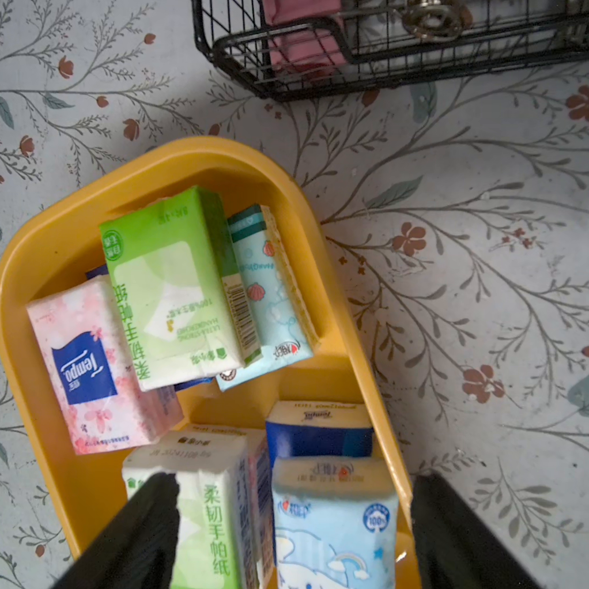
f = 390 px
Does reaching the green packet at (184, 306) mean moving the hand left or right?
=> left
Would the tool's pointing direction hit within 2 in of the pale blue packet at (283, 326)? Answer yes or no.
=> yes
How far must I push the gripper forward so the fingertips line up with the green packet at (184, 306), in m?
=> 0.078 m
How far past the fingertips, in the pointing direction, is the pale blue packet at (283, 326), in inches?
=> 3.8 in
